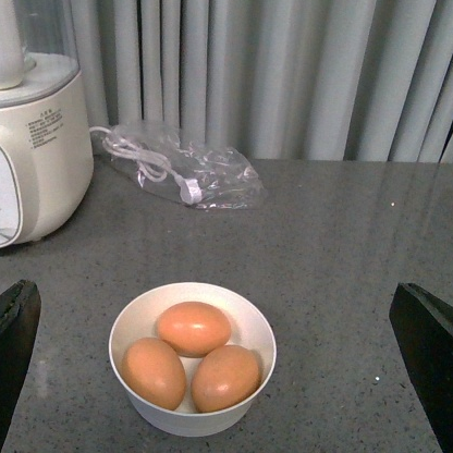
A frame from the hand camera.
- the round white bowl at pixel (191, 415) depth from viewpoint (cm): 26.1
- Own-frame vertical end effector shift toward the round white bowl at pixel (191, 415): down
